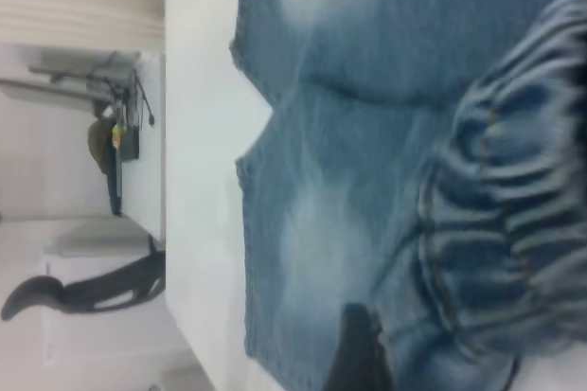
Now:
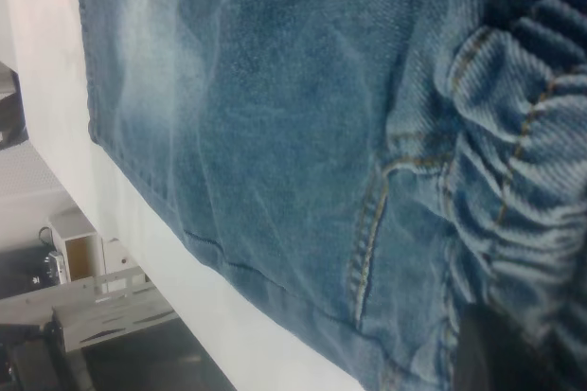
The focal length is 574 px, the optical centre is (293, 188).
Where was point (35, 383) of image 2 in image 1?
out of view
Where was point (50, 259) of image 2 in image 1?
out of view
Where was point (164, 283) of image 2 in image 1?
out of view
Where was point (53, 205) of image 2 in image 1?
[167, 362]
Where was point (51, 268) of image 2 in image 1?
out of view
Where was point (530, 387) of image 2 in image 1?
on the gripper
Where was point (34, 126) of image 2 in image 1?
[174, 291]
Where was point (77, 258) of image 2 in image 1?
out of view
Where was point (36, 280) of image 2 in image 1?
out of view
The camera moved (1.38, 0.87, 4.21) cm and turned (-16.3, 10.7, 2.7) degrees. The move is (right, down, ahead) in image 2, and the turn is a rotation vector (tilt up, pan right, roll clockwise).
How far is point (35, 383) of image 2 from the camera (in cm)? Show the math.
In image 1: out of view, so can't triangulate
Depth ≈ 49.5 cm
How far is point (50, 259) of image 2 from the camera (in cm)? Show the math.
In image 1: out of view, so can't triangulate
Depth ≈ 328.8 cm
